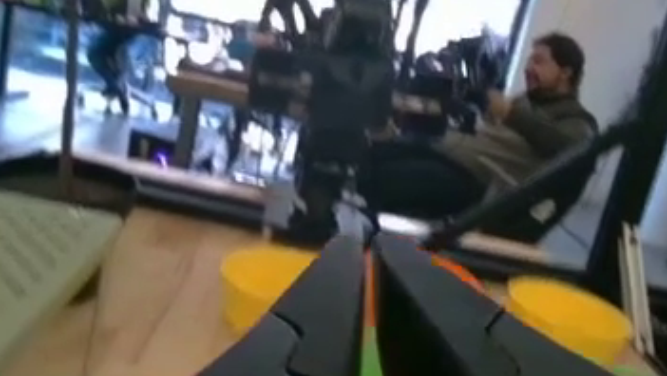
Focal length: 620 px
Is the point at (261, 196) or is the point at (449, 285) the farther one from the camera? point at (261, 196)
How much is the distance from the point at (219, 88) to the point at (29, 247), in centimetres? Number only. 180.7
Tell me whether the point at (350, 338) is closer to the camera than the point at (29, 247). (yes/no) yes
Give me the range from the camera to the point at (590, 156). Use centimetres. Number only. 73.7
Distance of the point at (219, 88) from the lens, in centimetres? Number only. 203.5
